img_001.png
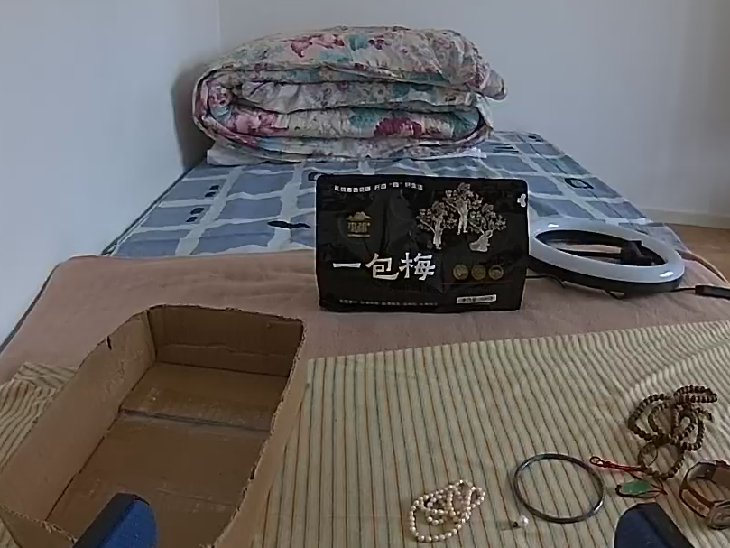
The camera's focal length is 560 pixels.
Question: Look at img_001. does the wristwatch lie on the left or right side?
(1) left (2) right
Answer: 2

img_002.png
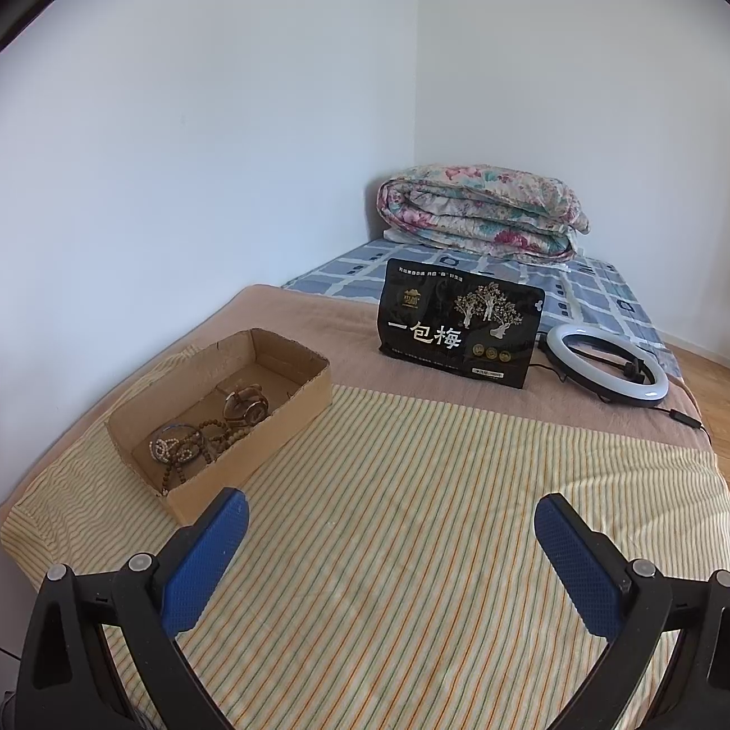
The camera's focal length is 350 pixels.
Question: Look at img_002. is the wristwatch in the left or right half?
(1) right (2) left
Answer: 2

